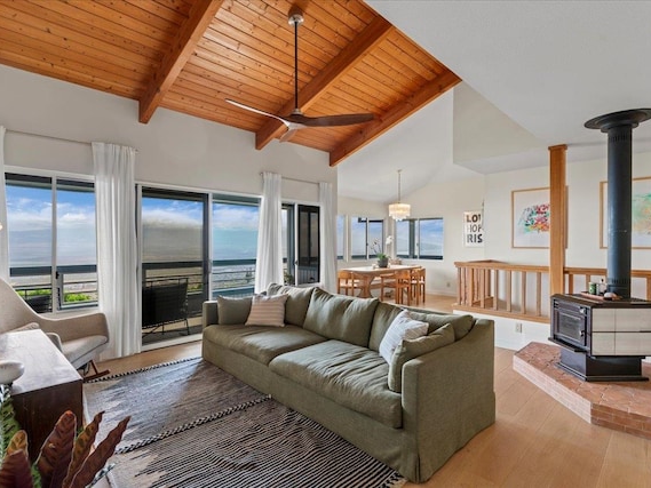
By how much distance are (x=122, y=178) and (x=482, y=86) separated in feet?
12.6

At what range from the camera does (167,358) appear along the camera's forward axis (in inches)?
161

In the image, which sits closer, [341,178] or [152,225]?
[152,225]

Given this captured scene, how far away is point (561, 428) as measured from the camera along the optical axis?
98.0 inches

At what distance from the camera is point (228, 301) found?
385cm

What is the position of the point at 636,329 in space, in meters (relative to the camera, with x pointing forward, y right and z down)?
(2.86, 2.61, 0.72)

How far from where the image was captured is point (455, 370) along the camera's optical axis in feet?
7.18

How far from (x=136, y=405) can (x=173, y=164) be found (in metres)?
2.93

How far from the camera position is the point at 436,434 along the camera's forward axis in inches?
80.4

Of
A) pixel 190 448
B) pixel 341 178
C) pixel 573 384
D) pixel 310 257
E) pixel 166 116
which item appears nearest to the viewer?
pixel 190 448

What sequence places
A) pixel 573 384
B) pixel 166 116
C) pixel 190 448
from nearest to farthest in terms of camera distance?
pixel 190 448
pixel 573 384
pixel 166 116

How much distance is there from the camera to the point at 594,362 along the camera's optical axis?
297 cm

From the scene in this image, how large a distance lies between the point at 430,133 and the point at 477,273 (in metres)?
3.31

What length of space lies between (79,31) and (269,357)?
11.5ft

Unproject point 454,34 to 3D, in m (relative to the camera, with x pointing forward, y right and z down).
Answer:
(1.92, 0.72, -1.16)

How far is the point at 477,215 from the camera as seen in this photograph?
26.1 feet

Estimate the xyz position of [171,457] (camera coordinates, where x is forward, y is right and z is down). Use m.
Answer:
(2.20, -0.96, 1.33)

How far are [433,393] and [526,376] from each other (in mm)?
1972

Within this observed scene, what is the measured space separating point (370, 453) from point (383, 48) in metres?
4.36

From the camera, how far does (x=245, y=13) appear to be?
3.53 metres

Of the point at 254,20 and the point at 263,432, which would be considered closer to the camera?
the point at 263,432

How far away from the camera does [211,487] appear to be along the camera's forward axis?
1.95 m

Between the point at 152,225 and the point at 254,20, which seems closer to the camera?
the point at 254,20
